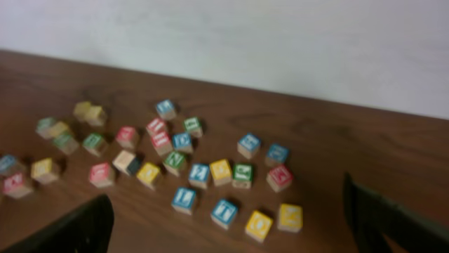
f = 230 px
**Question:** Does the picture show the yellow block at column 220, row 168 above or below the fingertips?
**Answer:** The yellow block at column 220, row 168 appears above the fingertips in the picture.

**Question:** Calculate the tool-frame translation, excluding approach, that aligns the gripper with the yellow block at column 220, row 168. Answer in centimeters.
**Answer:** The gripper should go 0.5 cm left and 15.9 cm down.

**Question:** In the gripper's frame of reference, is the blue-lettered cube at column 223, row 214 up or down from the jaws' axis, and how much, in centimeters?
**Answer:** Go 19.6 cm down.

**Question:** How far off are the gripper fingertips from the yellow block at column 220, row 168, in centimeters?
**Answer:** The yellow block at column 220, row 168 is 30.0 cm away.

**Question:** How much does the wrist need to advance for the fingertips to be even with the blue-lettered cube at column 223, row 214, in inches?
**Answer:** That'd be 7.3 in.

